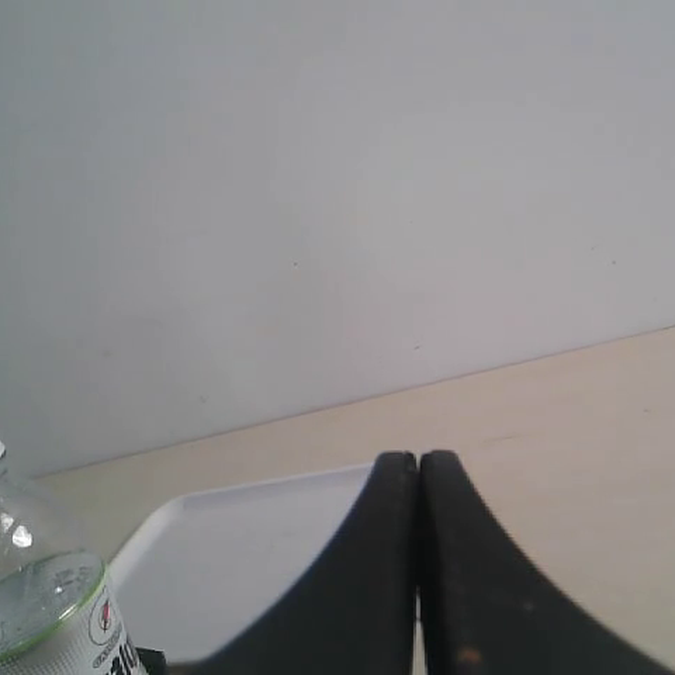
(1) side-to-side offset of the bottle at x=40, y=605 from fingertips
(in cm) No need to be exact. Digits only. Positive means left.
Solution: 15
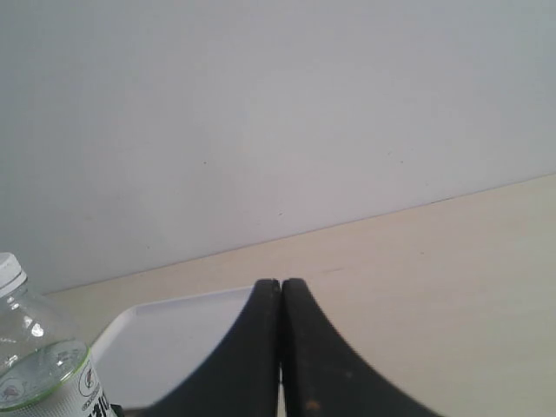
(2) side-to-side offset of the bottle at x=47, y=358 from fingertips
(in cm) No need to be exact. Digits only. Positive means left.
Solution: 15
